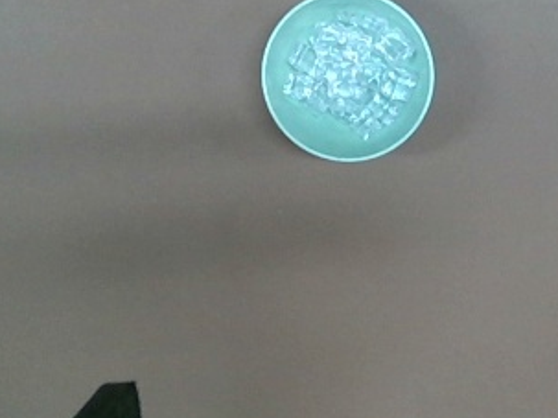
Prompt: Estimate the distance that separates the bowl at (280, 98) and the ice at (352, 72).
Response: roughly 0.062m

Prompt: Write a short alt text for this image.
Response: Overhead view of a pale green bowl holding clear, shiny chunks on a plain brownish-grey surface.

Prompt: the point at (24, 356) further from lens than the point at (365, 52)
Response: yes

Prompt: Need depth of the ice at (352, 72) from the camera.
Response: About 0.573m.

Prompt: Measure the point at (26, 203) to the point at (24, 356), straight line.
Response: About 0.147m apart.

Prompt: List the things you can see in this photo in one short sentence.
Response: A light green bowl of clear, ice-like pieces sits on a brownish-grey surface, with a dark gripper tip at the bottom left edge.

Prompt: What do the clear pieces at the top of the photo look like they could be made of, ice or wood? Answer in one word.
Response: Ice

